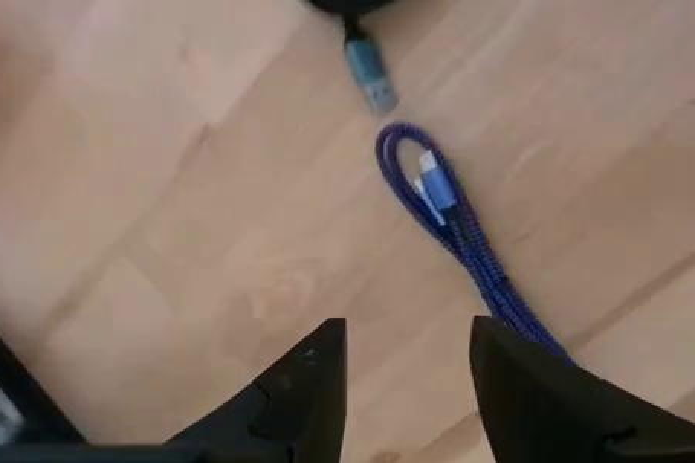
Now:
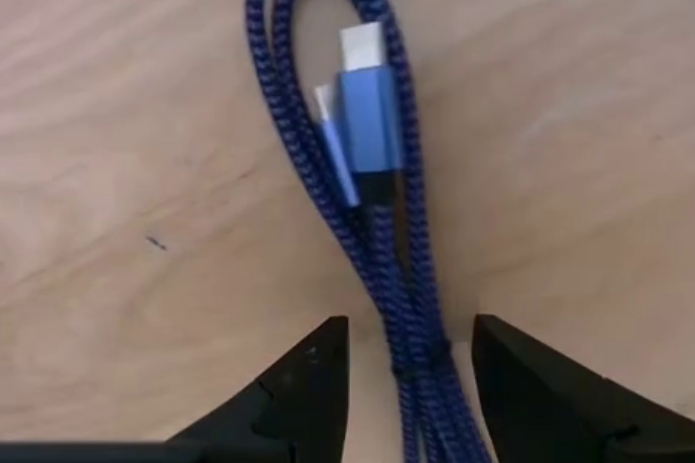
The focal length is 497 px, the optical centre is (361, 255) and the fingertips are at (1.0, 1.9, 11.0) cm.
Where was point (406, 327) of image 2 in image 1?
[485, 279]
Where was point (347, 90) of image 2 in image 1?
[426, 180]
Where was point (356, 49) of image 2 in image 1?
[425, 163]
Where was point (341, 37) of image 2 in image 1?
[419, 160]
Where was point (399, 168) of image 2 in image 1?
[456, 203]
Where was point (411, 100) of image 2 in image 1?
[453, 176]
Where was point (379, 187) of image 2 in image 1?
[451, 213]
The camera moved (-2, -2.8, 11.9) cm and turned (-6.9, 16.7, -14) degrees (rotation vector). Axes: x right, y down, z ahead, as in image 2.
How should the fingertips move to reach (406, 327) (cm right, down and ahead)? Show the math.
Same point in image 1: (485, 279)
Lens distortion: small
Without the rotation = (485, 279) rotated by (6.9, -16.7, 14) degrees = (337, 230)
Parallax in y = 230 - 327 = -97 px
Pixels from centre = 230 - 255 = -25 px
Depth = (focal length × move down - pixels from centre × move ahead) / parallax = (497 × (-2.8) - (-25) × 11.9) / (-97) = (-1391.6 - (-297.5)) / (-97) = -1094.1 / (-97) = 11.3 cm
Right of the camera = (x - centre x) × depth / focal length = (406 - 361) × 11.3 / 497 = 1.0 cm
Down from the camera = (y - centre y) × depth / focal length = (327 - 255) × 11.3 / 497 = 1.6 cm
Offset = (right, down, depth) - fingertips = (1.0, 1.6, 11.3) - (1.0, 1.9, 11.0) = (0.0, -0.3, 0.3) cm
Between the fingers? yes
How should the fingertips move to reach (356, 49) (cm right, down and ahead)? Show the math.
Same point in image 1: (425, 163)
Lens distortion: small
Without the rotation = (425, 163) rotated by (6.9, -16.7, 14) degrees = (309, 101)
Parallax in y = 101 - 49 = 52 px
Pixels from centre = 101 - 255 = -154 px
Depth = (focal length × move down - pixels from centre × move ahead) / parallax = (497 × (-2.8) - (-154) × 11.9) / 52 = (-1391.6 - (-1832.6)) / 52 = 441 / 52 = 8.5 cm
Right of the camera = (x - centre x) × depth / focal length = (356 - 361) × 8.5 / 497 = -0.1 cm
Down from the camera = (y - centre y) × depth / focal length = (49 - 255) × 8.5 / 497 = -3.5 cm
Offset = (right, down, depth) - fingertips = (-0.1, -3.5, 8.5) - (1.0, 1.9, 11.0) = (-1.1, -5.4, -2.5) cm
Between the fingers? no
